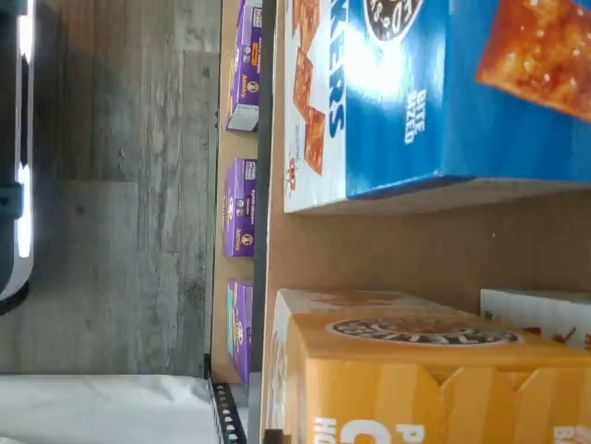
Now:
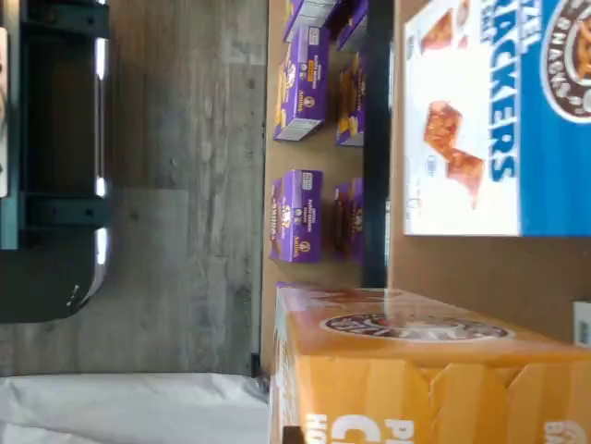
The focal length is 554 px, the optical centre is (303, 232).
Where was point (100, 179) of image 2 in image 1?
[24, 167]
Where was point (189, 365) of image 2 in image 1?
[138, 367]
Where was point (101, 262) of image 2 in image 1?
[24, 255]
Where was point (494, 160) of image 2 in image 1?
[331, 112]
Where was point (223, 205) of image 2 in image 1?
[176, 199]
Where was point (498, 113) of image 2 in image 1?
[334, 55]
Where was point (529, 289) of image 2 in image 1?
[430, 275]
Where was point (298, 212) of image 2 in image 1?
[240, 203]
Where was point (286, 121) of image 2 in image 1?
[233, 108]
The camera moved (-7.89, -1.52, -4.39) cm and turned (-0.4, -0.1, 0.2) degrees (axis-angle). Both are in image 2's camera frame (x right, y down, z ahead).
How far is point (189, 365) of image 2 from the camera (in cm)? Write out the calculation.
In image 1: (138, 367)
Lens distortion: small
Corrected for the turn = (138, 367) rotated by (0.4, 0.1, -0.2) degrees = (140, 363)
Disparity in x = 140 - 189 = -49 px
Pixels from centre = 140 - 303 = -163 px
Depth = (focal length * move right - pixels from centre * move ahead) / disparity = (554 * (-7.89) - (-163) * (-4.39)) / (-49) = (-4371.06 - 715.57) / (-49) = -5086.63 / (-49) = 103.8 cm
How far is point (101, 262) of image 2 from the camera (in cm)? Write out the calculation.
In image 1: (24, 255)
Lens distortion: small
Corrected for the turn = (24, 255) rotated by (0.4, 0.1, -0.2) degrees = (25, 252)
Disparity in x = 25 - 101 = -76 px
Pixels from centre = 25 - 303 = -278 px
Depth = (focal length * move right - pixels from centre * move ahead) / disparity = (554 * (-7.89) - (-278) * (-4.39)) / (-76) = (-4371.06 - 1220.42) / (-76) = -5591.48 / (-76) = 73.6 cm
